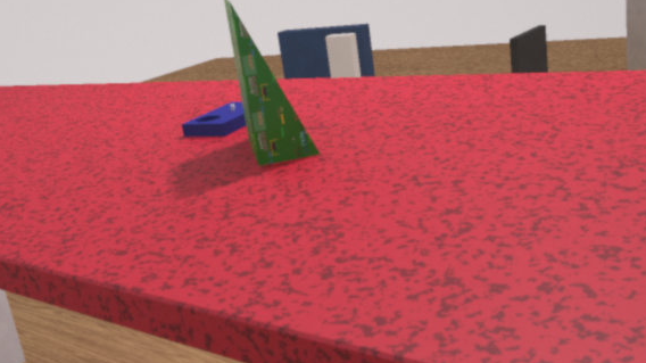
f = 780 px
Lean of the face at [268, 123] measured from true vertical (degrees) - 0 deg
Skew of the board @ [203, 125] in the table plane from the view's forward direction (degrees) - 30 deg
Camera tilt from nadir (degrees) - 73 deg
